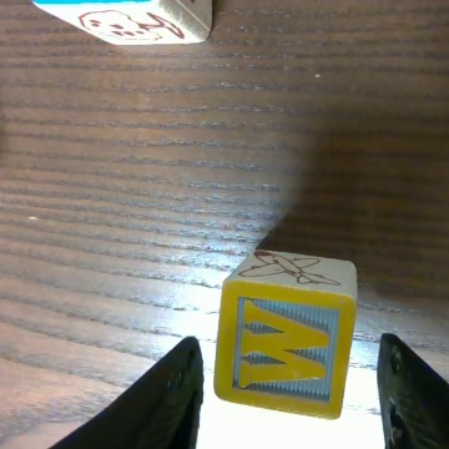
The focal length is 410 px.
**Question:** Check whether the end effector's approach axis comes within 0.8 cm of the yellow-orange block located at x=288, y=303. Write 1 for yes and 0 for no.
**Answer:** 0

